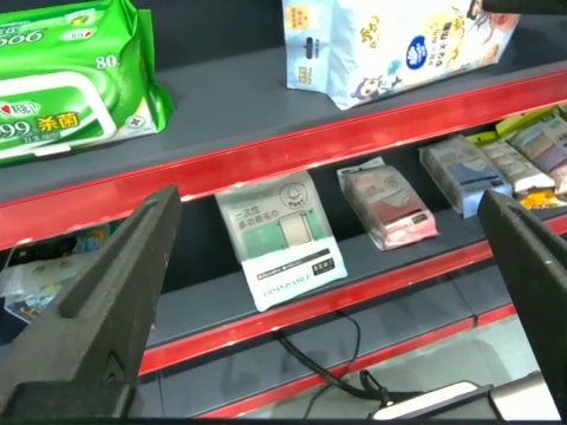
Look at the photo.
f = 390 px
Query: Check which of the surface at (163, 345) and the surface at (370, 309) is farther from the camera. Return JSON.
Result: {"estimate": "surface at (370, 309)"}
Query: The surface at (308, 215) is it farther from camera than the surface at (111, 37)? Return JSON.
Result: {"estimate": true}
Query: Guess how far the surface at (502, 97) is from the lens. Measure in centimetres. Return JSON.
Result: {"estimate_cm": 41.8}
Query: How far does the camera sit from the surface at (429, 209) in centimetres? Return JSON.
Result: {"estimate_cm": 83.8}
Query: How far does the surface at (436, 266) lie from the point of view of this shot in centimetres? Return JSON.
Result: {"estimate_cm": 77.7}
